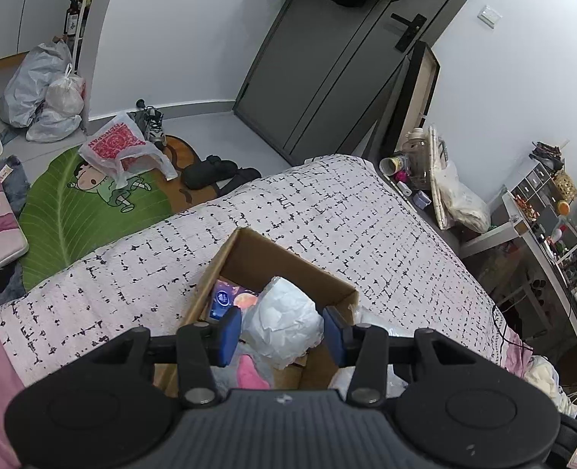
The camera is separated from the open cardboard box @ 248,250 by 312 millimeters.
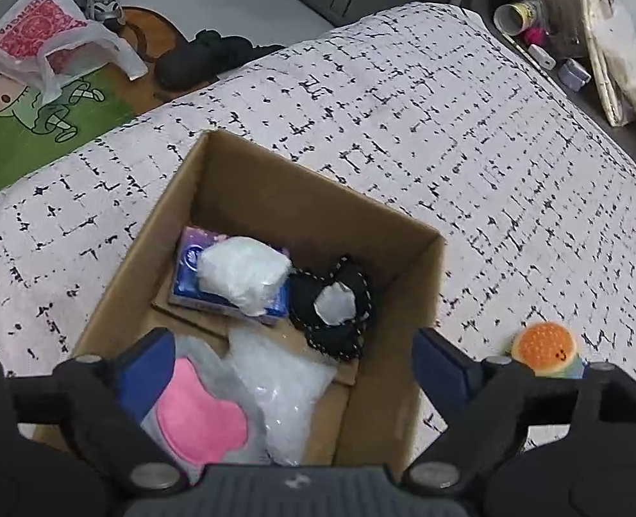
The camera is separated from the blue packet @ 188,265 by 285 millimeters.
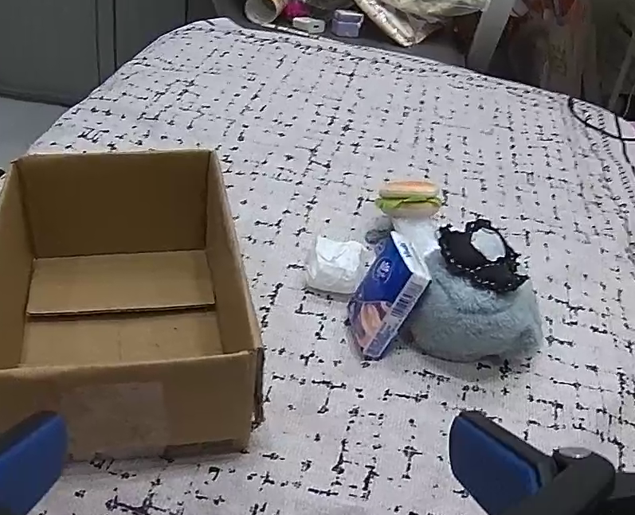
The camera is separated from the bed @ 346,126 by 669 millimeters.
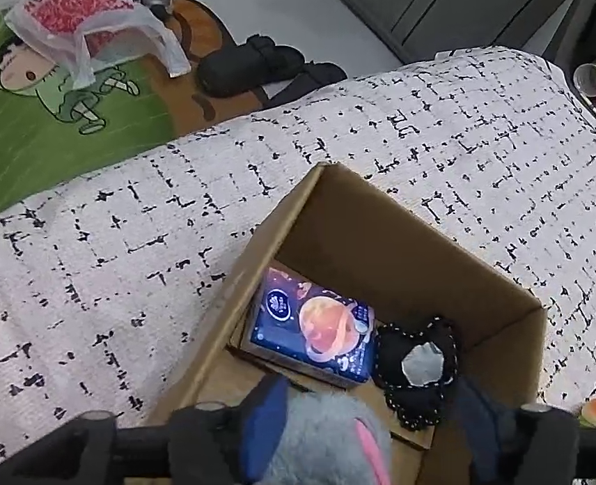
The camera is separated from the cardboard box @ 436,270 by 286 millimeters.
